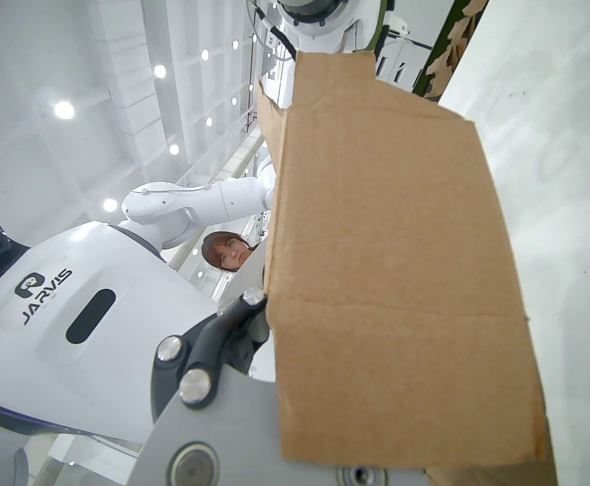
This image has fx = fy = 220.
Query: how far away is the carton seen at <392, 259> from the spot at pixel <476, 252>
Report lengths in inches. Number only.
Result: 1.1
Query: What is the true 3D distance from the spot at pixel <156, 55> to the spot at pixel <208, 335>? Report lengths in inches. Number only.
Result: 214.3
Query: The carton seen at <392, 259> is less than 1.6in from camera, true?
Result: no
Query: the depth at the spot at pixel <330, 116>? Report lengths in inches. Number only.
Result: 3.2
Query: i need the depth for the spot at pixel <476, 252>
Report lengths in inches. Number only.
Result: 2.5
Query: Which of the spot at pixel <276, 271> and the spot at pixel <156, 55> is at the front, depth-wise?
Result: spot at pixel <276, 271>
